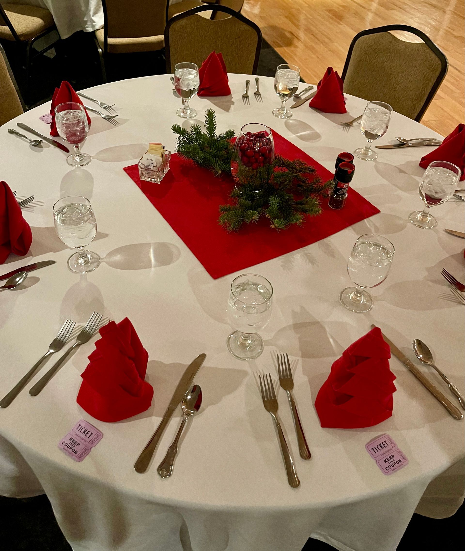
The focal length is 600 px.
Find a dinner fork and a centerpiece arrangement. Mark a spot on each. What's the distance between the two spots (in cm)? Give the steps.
Dinner fork: at (273, 413), depth ≈ 95.1 cm
Centerpiece arrangement: at (254, 175), depth ≈ 127.1 cm
Offset across the image ≈ 43.2 cm
Depth offset = 127.1 - 95.1 = 32.0 cm
Straight-line distance = sqrt(offset across the image^2 + depth offset^2) = sqrt(43.2^2 + 32.0^2) = 53.8 cm
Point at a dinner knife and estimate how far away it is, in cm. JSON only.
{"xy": [168, 413], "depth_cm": 94.0}
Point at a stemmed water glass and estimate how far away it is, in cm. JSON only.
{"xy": [248, 314], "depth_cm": 96.0}
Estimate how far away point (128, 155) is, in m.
1.43
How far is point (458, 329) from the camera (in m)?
1.09
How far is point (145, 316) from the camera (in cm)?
107.4
